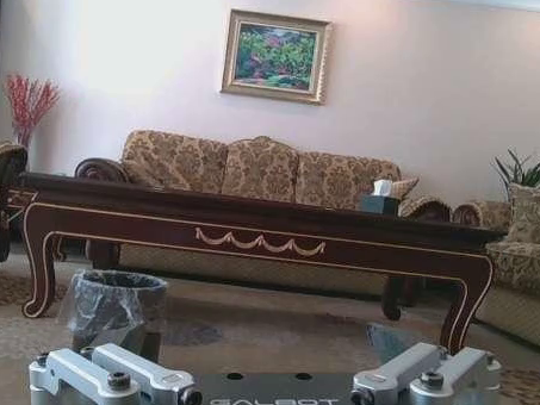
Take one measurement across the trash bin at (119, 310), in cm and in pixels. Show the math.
Real size ≈ 25.5 cm
Opposite edges: (60, 310), (165, 310)
Size in pixels = 165 - 60 = 105 px
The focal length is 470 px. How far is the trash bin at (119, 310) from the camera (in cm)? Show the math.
Depth = focal length × real size / size in pixels = 470 × 25.5 / 105 = 114.1 cm
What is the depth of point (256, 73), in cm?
366.3
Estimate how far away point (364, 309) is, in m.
2.552
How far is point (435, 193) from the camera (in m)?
3.631
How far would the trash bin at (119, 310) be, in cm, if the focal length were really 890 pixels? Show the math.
Depth = focal length × real size / size in pixels = 890 × 25.5 / 105 = 216.1 cm
